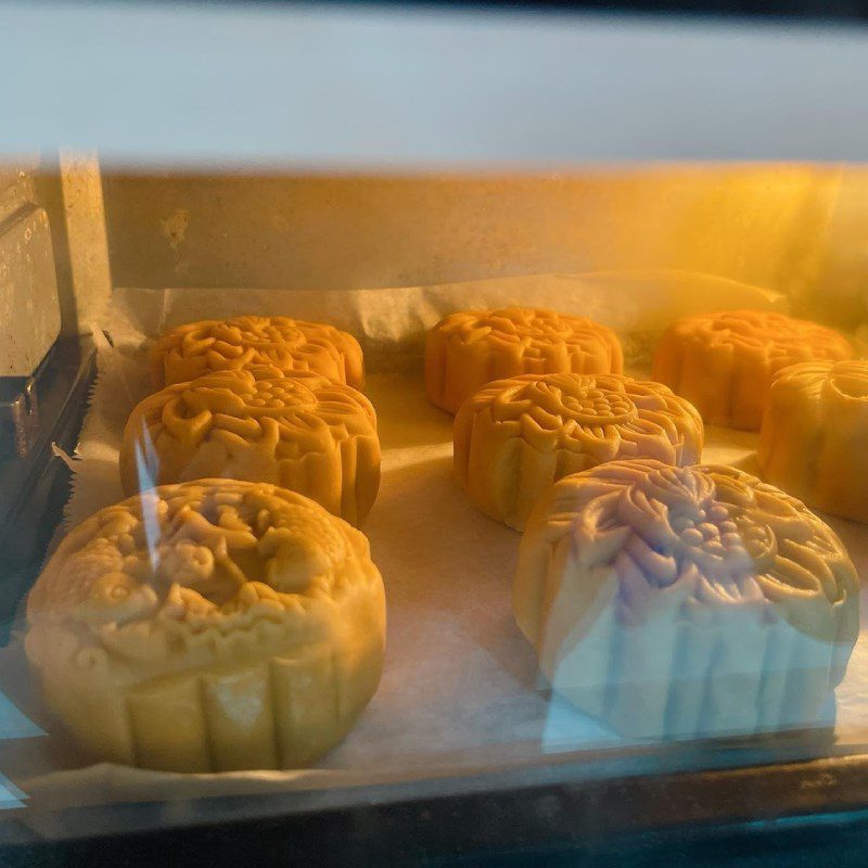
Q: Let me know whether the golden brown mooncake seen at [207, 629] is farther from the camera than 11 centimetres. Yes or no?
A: yes
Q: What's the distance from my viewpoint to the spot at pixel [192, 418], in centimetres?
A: 35.9 centimetres
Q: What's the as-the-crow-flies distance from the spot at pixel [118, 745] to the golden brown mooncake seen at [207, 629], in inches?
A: 1.1 inches
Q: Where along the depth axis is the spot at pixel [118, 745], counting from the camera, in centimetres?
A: 27.3 centimetres
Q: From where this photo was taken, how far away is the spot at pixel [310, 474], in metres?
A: 0.356 metres
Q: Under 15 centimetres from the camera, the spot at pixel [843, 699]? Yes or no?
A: no
